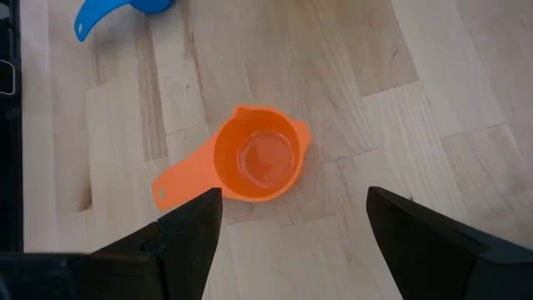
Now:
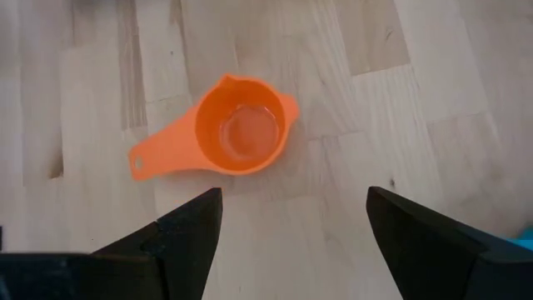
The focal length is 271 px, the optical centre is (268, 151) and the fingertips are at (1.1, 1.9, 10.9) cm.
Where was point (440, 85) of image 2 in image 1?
[451, 99]
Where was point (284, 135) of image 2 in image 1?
[299, 159]
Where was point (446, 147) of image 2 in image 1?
[464, 160]
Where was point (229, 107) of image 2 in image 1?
[245, 136]
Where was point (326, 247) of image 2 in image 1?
[348, 268]
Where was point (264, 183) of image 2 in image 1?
[283, 208]
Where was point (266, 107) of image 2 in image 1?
[280, 134]
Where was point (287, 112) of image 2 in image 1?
[301, 138]
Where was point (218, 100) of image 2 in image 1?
[234, 130]
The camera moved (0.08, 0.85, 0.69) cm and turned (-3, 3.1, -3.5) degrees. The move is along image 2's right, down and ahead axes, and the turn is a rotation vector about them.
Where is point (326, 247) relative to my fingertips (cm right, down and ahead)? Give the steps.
Same point in image 1: (348, 268)
Lens distortion: small
Without the rotation = (348, 268) rotated by (3, -3.1, 3.5) degrees = (324, 254)
Parallax in y = 254 - 247 = 7 px, too small to triangulate
Depth by eye ≈ 21.1 cm
Right of the camera = (x - centre x) · depth / focal length = (326 - 268) · 21.1 / 271 = 4.5 cm
Down from the camera = (y - centre y) · depth / focal length = (247 - 151) · 21.1 / 271 = 7.5 cm
Offset = (right, down, depth) - fingertips = (4.5, 7.5, 21.1) - (1.1, 1.9, 10.9) = (3.4, 5.6, 10.2) cm
Between the fingers? no
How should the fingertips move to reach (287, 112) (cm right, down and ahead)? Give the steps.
Same point in image 1: (301, 138)
Lens distortion: small
Without the rotation = (301, 138) rotated by (3, -3.1, 3.5) degrees = (287, 125)
Parallax in y = 125 - 112 = 13 px
Pixels from centre = 125 - 151 = -26 px
Depth = (focal length · move down - pixels from centre · move ahead) / parallax = (271 · 0.85 - (-26) · 0.69) / 13 = (230.35 - (-17.94)) / 13 = 248.29 / 13 = 19.1 cm
Right of the camera = (x - centre x) · depth / focal length = (287 - 268) · 19.1 / 271 = 1.3 cm
Down from the camera = (y - centre y) · depth / focal length = (112 - 151) · 19.1 / 271 = -2.7 cm
Offset = (right, down, depth) - fingertips = (1.3, -2.7, 19.1) - (1.1, 1.9, 10.9) = (0.2, -4.6, 8.2) cm
Between the fingers? no
